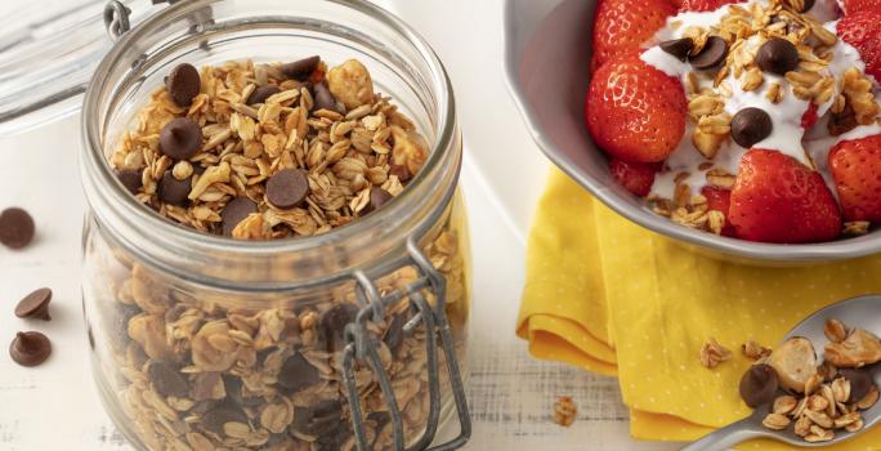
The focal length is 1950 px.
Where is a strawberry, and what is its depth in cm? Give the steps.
Location: (782, 201)
Opposite edges: (737, 179), (840, 228)
Apparent span = sqrt((840 - 737)^2 + (228 - 179)^2) = 114 px
Actual span ≈ 3.1 cm
Distance from the camera = focal length * actual span / apparent span = 1950 * 3.1 / 114 = 53.0 cm
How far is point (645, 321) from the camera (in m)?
0.53
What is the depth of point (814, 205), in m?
0.53
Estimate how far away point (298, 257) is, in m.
0.44
